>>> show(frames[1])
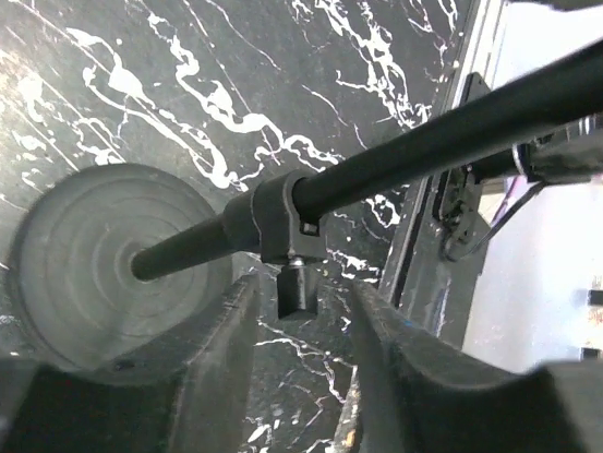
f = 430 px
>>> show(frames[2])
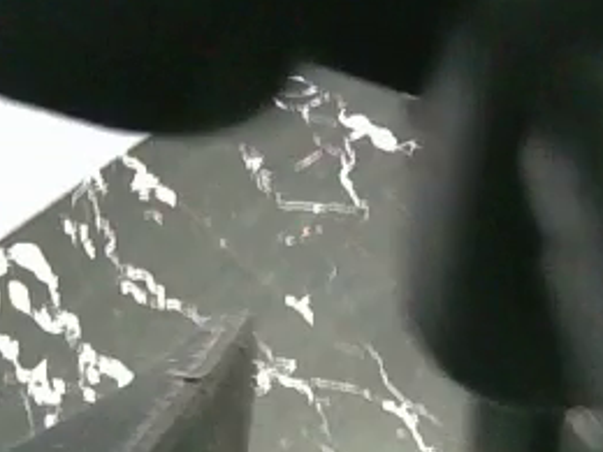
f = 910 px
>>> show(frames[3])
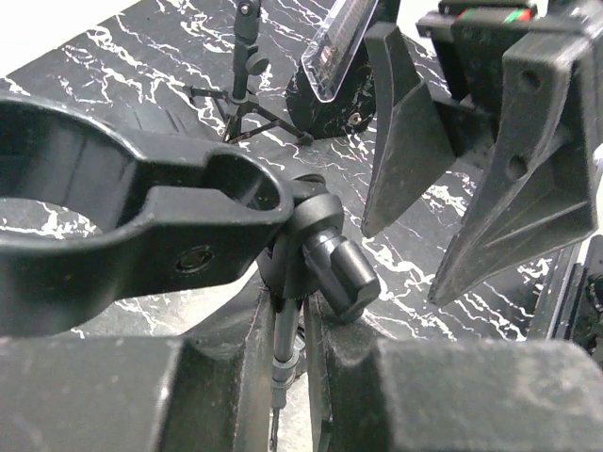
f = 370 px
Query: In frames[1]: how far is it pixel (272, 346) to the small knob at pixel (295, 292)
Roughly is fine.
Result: 0.20m.
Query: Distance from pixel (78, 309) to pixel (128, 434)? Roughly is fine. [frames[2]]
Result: 0.33m.
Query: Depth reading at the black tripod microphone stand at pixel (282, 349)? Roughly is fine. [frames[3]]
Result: 0.13m.
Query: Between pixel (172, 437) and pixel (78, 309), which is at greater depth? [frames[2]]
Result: Pixel (78, 309).
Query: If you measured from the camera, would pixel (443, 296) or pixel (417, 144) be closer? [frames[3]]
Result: Pixel (443, 296).
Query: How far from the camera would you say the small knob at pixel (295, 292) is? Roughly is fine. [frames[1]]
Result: 0.11m.
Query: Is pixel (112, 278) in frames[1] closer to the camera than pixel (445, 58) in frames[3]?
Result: No.
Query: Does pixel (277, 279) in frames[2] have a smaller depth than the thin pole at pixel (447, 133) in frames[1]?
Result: No.
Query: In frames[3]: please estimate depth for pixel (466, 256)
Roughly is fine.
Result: 0.17m.
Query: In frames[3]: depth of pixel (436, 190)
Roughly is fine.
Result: 0.52m.
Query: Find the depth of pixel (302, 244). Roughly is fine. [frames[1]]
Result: 0.12m.
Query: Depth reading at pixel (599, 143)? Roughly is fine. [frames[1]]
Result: 0.07m.
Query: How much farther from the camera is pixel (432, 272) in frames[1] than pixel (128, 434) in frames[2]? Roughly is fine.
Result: 0.34m.
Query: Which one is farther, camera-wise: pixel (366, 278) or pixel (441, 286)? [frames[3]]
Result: Pixel (441, 286).
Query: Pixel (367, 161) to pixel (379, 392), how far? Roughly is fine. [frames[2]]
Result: 0.12m.
